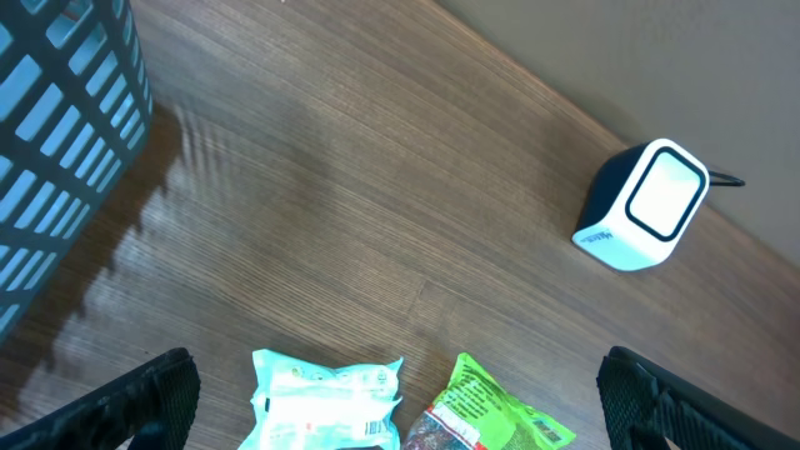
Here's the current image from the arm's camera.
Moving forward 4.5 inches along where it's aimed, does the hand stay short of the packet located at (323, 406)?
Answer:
Yes.
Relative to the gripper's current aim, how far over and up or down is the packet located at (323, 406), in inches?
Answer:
Translate 2.4 inches left and 7.5 inches down.
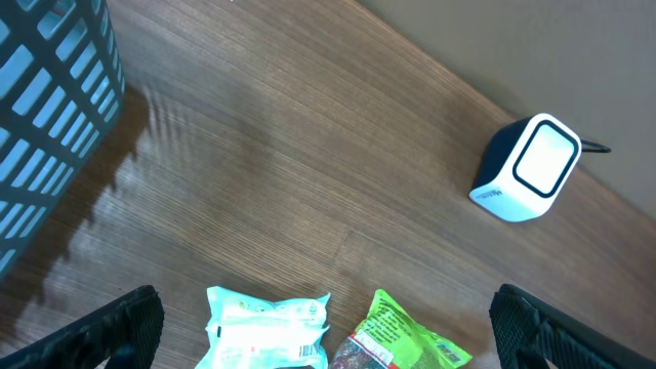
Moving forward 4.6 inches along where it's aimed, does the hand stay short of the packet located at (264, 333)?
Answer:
Yes.
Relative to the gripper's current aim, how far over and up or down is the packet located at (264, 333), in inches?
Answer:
Translate 2.4 inches left and 7.5 inches down.
